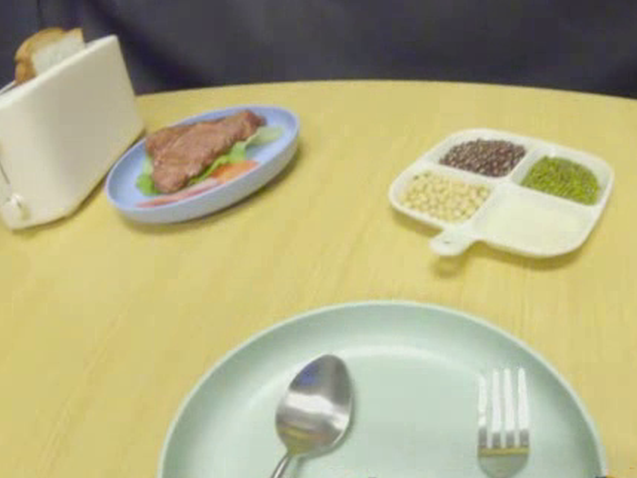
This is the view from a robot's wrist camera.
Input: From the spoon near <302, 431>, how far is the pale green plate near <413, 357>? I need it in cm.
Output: 7.5 cm
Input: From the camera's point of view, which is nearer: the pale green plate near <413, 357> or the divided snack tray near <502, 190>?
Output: the pale green plate
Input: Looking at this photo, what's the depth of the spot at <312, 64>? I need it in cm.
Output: 74.9 cm
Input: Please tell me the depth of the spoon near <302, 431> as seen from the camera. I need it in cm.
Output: 21.5 cm
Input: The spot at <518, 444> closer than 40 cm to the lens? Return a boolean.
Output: true
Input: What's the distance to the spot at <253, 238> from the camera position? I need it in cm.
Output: 37.5 cm
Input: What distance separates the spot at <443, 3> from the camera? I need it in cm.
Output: 62.3 cm
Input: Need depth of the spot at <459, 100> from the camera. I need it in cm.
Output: 55.2 cm
